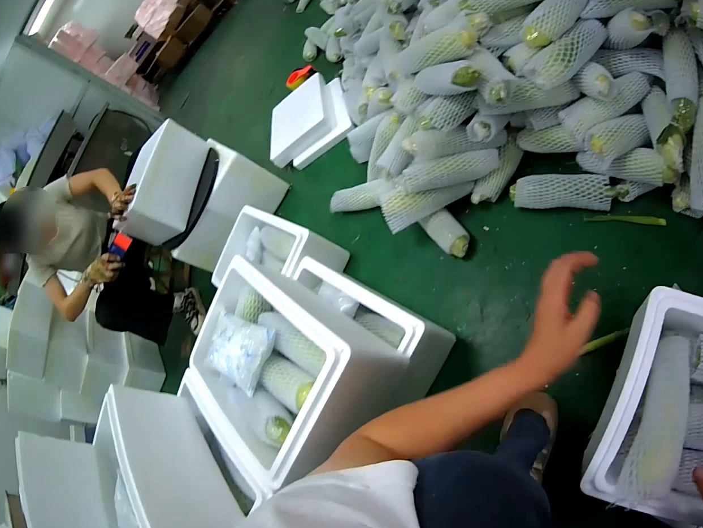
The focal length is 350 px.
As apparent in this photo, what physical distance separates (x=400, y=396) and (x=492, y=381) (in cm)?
27.3

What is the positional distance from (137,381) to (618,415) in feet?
5.359

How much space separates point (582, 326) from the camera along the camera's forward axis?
12.37 inches

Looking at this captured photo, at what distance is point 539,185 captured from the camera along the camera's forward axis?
2.025 ft

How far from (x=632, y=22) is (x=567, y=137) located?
11.36 inches

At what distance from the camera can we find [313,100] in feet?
3.904

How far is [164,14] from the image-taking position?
11.641 ft

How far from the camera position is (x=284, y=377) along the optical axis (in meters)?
0.516

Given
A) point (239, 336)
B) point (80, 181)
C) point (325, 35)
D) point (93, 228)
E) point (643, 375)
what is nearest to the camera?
point (643, 375)

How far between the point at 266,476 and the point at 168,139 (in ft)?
3.351

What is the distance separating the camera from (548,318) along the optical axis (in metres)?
0.337

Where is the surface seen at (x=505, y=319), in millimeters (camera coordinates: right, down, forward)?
(311, 113, 651)

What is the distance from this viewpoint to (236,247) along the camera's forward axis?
99.6 cm

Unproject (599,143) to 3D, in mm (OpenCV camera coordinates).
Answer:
(428, -214, 467)

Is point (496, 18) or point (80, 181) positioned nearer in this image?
point (496, 18)

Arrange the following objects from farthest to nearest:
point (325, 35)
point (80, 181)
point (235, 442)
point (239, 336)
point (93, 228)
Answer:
point (325, 35) → point (93, 228) → point (80, 181) → point (239, 336) → point (235, 442)

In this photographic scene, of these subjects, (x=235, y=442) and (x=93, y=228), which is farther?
(x=93, y=228)

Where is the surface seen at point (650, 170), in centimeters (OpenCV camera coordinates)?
(53.1, -17.4, 43.4)

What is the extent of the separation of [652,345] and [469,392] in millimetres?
224

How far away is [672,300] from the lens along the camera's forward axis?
0.265 metres

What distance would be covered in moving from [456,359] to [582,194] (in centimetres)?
43.5

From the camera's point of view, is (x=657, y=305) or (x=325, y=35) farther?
(x=325, y=35)

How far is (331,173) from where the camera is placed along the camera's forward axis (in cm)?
111.7
